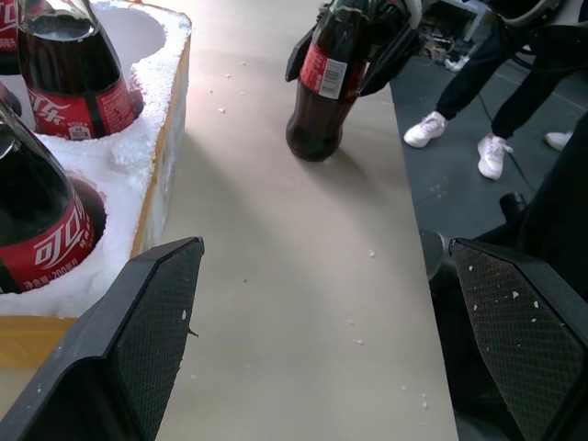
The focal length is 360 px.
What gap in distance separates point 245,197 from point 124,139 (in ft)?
0.442

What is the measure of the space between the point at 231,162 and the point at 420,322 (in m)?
0.213

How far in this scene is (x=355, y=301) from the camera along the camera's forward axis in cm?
27.8

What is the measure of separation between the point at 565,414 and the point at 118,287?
84 millimetres

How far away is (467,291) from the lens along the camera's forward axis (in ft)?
0.309

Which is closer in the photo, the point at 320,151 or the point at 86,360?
the point at 86,360

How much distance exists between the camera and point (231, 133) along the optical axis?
1.170ft

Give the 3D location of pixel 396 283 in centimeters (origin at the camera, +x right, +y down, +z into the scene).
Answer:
(8.4, 5.0, 29.6)

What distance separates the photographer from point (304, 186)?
1.106ft

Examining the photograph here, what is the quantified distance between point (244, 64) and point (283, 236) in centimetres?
24.2

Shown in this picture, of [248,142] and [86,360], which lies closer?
[86,360]

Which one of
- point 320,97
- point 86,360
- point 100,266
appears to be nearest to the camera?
point 86,360

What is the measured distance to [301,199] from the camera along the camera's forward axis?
0.327 metres

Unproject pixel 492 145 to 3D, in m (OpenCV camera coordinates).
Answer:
(0.864, -0.331, 1.554)

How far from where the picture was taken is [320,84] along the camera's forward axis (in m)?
0.290

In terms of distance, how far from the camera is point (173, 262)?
82 mm

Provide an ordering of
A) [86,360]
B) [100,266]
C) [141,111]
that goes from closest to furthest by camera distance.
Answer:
[86,360], [100,266], [141,111]

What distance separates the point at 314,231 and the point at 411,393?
142 millimetres

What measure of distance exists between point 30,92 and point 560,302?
0.228 meters

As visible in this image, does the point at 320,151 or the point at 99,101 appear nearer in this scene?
the point at 99,101

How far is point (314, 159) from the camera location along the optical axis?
34.8 cm

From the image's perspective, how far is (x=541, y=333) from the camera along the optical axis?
67mm

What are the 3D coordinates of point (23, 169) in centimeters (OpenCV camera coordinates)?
(-9.2, -1.8, 12.2)
